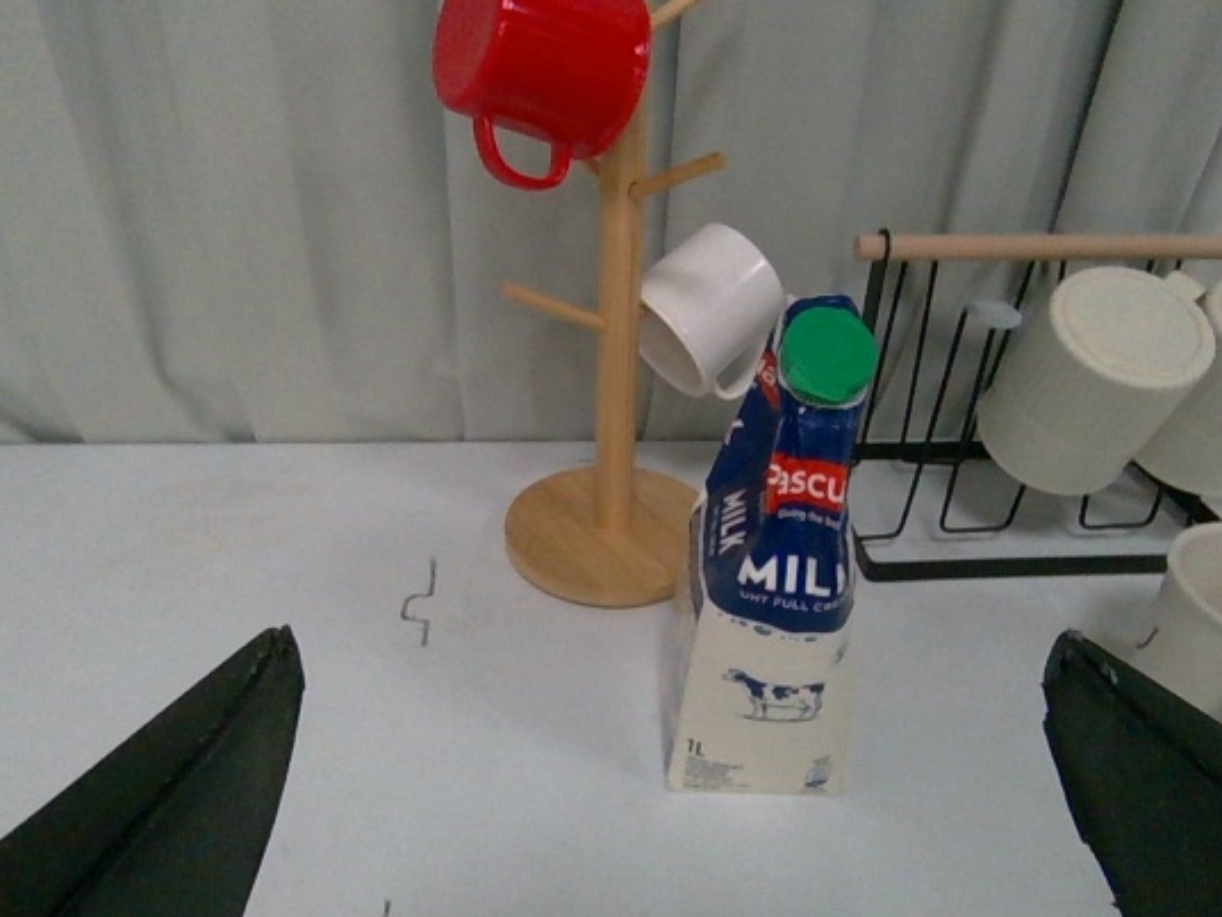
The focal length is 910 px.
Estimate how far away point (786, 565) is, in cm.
30.5
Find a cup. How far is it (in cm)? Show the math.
Position in the image: (540, 46)
Opposite edges: (434, 43), (634, 106)
Apparent size = sqrt((634 - 434)^2 + (106 - 43)^2) = 210 px
Real size: about 8.9 cm
Depth = focal length * real size / apparent size = 910 * 8.9 / 210 = 38.6 cm
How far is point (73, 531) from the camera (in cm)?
54.7
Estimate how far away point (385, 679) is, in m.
0.446
